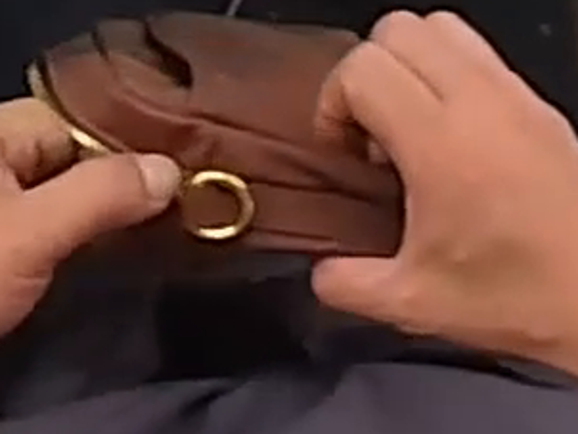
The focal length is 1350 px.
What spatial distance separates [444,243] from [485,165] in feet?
0.094

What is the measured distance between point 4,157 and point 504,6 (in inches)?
39.09

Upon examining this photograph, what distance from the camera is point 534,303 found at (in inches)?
16.70

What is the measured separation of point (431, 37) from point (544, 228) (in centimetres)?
7.6

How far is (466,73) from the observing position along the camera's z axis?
17.41 inches

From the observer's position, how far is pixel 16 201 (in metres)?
0.421

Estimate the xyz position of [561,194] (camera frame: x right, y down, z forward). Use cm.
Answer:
(8.7, -0.7, 42.8)

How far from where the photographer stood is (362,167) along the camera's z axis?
443mm

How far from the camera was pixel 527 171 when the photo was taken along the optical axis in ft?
1.393

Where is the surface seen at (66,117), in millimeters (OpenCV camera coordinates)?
(-74, -33, 454)

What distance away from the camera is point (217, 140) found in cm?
43.8

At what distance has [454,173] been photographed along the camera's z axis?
0.415 m

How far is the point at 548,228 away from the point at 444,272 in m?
0.037

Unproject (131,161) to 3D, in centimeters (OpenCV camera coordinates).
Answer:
(-4.9, -1.7, 42.7)

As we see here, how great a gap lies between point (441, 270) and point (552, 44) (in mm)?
966

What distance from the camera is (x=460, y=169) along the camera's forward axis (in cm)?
41.4

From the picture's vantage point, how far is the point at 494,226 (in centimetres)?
41.7

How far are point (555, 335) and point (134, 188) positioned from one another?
0.462 feet
